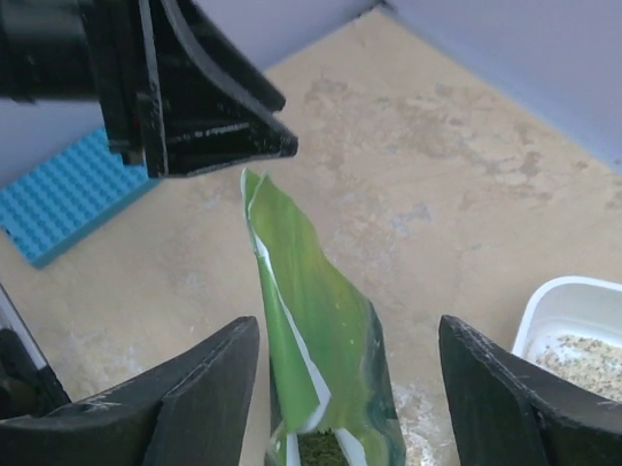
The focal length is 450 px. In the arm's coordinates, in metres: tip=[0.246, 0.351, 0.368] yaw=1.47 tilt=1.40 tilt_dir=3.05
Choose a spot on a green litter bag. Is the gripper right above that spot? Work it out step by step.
Green litter bag: at (328, 388)
Where the gripper would land: (356, 464)
Gap right in the image ~ -0.011 m
Gap up in the image ~ 0.004 m
Image right, in the arm's axes = (cos(yaw), sin(yaw)) = (cos(1.47), sin(1.47)) = (0.101, 0.995)
Image up, in the arm's axes = (-sin(yaw), cos(yaw)) = (-0.995, 0.101)
Move = gap right * image right + gap up * image up = -0.011 * (0.101, 0.995) + 0.004 * (-0.995, 0.101) = (-0.005, -0.011) m
Target = tip + move = (0.246, 0.351) + (-0.005, -0.011) = (0.241, 0.340) m
Distance to move = sqrt((-0.005)**2 + (-0.011)**2) = 0.012 m
Lined up (within 0.02 m)? 0.012 < 0.02, so yes
